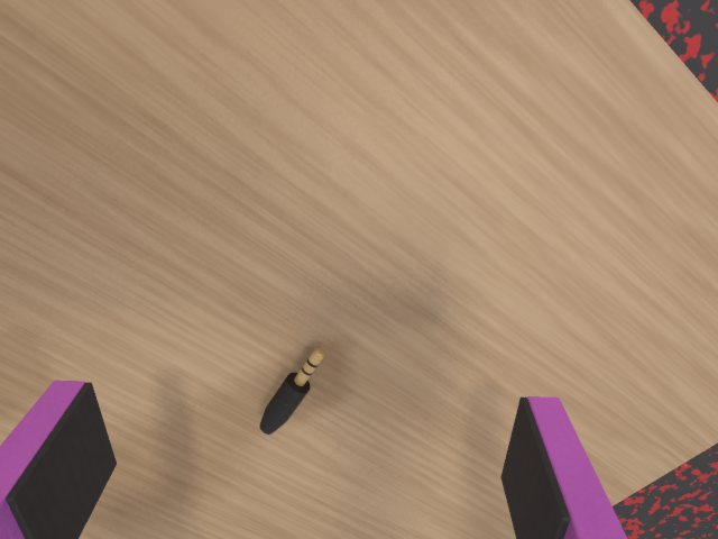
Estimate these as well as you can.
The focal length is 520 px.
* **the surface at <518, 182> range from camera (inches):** 5
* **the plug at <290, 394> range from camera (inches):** 6
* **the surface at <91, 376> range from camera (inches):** 6
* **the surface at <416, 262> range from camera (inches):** 5
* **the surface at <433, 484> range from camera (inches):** 7
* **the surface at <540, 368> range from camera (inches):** 6
